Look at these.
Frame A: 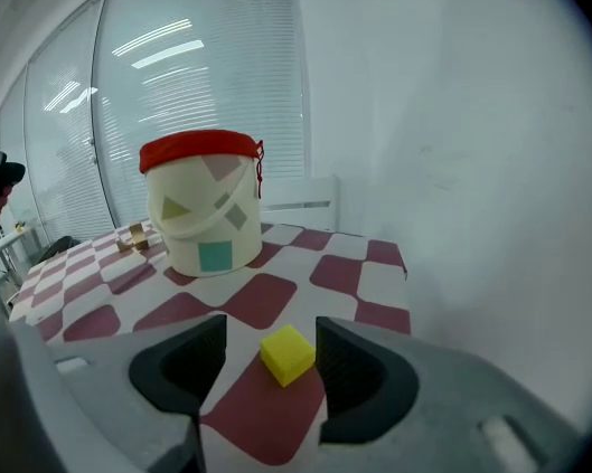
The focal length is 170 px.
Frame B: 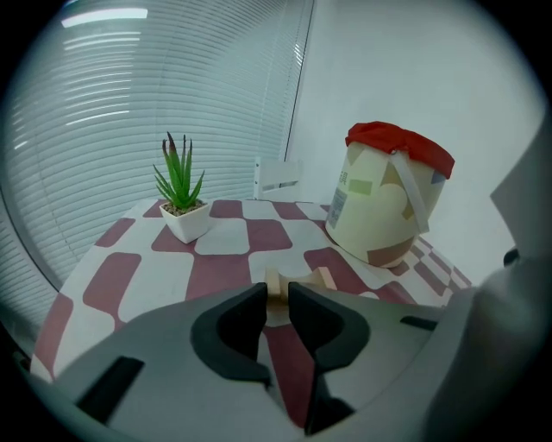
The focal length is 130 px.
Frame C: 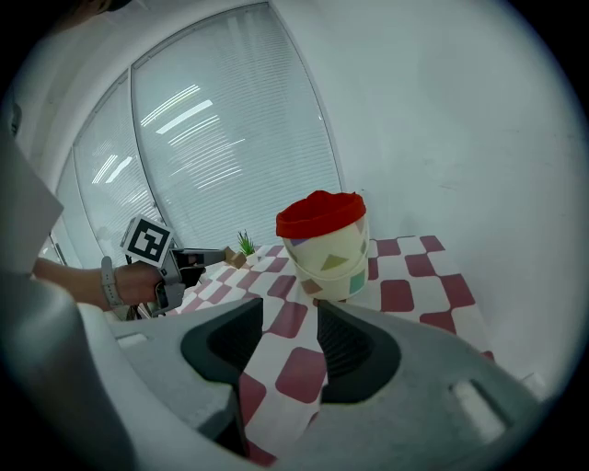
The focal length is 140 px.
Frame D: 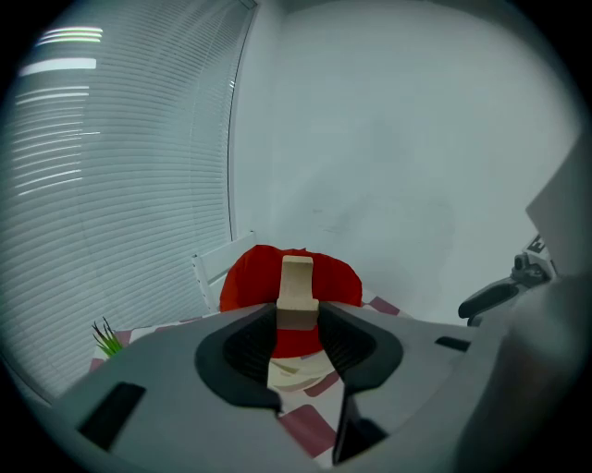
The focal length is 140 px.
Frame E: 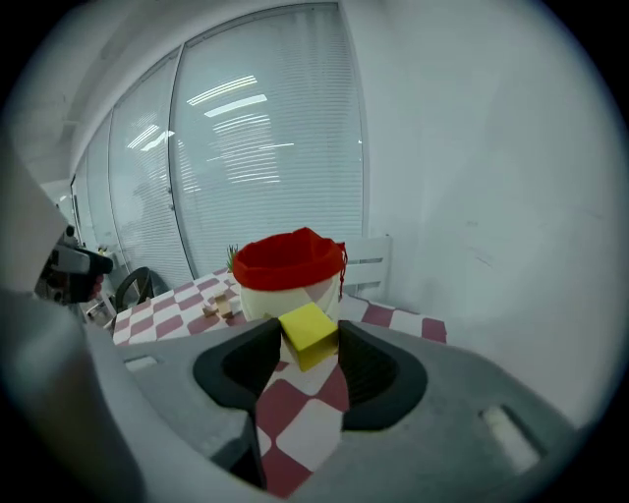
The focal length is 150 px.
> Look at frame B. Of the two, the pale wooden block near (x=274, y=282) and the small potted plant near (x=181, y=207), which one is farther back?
The small potted plant is the farther one.
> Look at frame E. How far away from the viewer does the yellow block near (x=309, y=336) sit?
It's about 9.5 centimeters away.
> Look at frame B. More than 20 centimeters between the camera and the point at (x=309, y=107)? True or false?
true
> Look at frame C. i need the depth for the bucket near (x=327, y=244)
Roughly 22.5 centimeters.
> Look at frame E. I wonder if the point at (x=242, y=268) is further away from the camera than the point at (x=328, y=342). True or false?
true
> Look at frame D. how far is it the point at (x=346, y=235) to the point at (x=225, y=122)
My estimate is 78.7 centimeters.
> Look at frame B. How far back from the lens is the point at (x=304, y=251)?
I'd estimate 18.2 centimeters.
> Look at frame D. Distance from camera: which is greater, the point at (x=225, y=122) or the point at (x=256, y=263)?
The point at (x=225, y=122) lies farther out.
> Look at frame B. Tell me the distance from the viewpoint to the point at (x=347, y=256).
Close to 18.4 centimeters.
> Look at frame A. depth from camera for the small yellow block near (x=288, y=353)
I'd estimate 10.8 centimeters.
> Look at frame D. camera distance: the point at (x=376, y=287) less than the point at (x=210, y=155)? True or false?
false
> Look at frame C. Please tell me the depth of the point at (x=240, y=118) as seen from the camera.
The point at (x=240, y=118) sits about 57.7 centimeters away.
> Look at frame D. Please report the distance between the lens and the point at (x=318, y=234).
Around 77.0 centimeters.
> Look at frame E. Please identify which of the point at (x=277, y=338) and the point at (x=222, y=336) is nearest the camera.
The point at (x=222, y=336) is closest.
